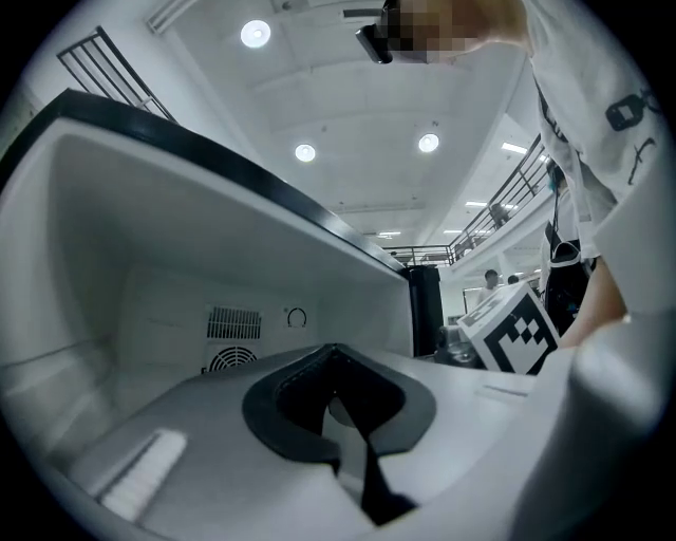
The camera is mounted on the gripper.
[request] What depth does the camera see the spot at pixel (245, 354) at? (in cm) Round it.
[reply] around 22 cm
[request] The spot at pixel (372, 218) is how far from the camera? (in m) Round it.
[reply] around 7.27 m
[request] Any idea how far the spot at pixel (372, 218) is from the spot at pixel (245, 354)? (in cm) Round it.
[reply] around 771 cm
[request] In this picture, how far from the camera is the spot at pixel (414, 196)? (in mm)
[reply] around 5747 mm
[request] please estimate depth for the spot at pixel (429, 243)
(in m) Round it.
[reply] around 8.49 m
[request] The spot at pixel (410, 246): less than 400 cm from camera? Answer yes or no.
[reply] no
